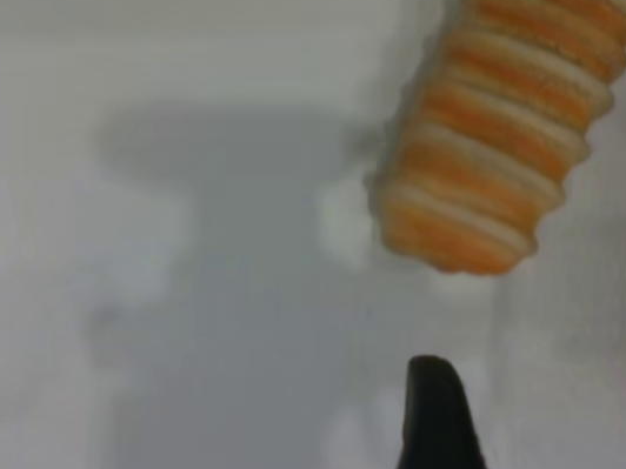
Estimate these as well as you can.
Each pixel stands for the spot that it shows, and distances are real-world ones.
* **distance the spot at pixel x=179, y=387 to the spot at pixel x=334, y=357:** 54 millimetres
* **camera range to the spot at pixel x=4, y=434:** 243 millimetres
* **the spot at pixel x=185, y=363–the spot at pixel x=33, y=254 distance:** 63 millimetres
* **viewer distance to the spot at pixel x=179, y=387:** 247 millimetres
